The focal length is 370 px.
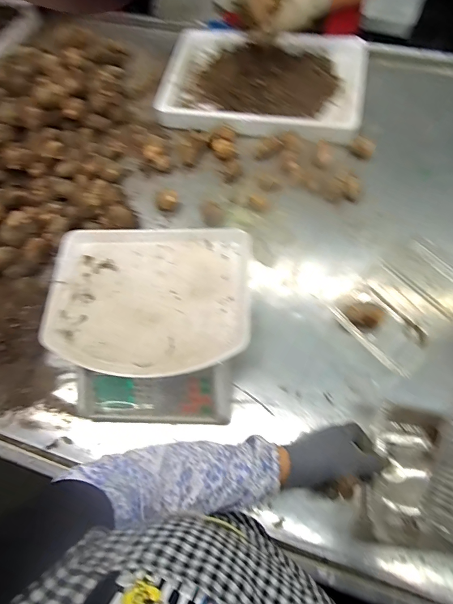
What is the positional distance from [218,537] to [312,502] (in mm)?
326

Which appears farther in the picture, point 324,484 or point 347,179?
point 347,179

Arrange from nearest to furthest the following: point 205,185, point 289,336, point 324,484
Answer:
point 324,484 → point 289,336 → point 205,185

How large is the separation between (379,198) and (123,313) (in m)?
0.553

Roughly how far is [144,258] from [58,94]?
0.530 metres

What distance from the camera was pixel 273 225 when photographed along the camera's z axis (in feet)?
2.449

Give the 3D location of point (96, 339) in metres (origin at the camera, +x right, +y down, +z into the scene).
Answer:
(-0.192, 0.055, 0.540)

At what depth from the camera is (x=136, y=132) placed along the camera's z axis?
2.893 ft

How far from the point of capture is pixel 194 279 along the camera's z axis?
0.562 metres

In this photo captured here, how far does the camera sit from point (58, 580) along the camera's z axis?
210 mm

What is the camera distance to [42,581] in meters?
0.203

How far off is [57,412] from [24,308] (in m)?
0.200

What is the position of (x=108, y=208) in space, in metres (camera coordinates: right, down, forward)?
(-0.233, -0.185, 0.723)

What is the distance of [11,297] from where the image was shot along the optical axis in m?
0.683

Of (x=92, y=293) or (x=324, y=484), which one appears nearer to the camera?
(x=324, y=484)

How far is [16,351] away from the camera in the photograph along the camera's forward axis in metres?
0.656

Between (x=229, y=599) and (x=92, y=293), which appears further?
(x=92, y=293)

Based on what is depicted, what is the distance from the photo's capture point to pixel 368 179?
2.509 feet

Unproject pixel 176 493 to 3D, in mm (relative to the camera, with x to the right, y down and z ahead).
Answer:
(-51, 198, 378)

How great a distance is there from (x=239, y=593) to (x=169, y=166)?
2.565 ft

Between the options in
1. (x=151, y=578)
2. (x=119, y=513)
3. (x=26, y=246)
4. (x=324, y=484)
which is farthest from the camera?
(x=26, y=246)

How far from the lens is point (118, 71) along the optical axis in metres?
0.979

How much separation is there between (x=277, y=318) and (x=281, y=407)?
155 millimetres
